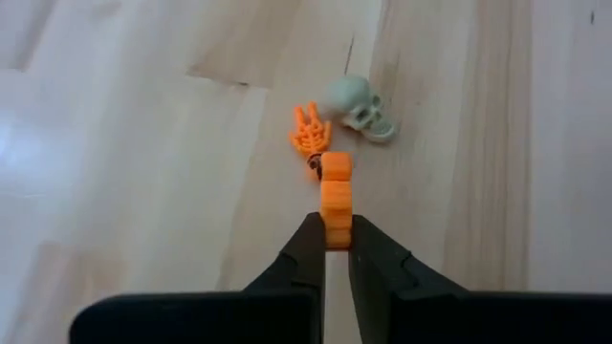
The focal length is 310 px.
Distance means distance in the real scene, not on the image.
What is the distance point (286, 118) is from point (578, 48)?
139mm

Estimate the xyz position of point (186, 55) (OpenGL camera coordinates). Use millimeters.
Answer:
(-61, 60, -155)

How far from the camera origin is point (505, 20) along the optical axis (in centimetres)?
14.8

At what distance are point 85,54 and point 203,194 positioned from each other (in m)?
0.101

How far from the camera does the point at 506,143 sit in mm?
135

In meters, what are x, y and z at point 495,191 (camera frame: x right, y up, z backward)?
(0.079, -0.007, -0.130)

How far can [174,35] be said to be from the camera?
15.8 cm

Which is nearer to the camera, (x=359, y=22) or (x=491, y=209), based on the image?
(x=491, y=209)

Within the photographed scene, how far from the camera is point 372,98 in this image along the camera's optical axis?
0.128m

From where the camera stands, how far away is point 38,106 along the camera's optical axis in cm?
15.4

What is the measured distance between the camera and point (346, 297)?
0.125 m

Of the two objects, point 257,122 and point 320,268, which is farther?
point 257,122

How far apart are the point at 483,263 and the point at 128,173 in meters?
0.160

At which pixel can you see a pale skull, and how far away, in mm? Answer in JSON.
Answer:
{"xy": [359, 105], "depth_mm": 126}

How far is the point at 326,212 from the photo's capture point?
100 mm

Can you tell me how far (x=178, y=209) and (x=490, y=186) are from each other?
13.6cm

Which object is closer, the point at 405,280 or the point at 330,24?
the point at 405,280

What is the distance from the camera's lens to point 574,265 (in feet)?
0.400
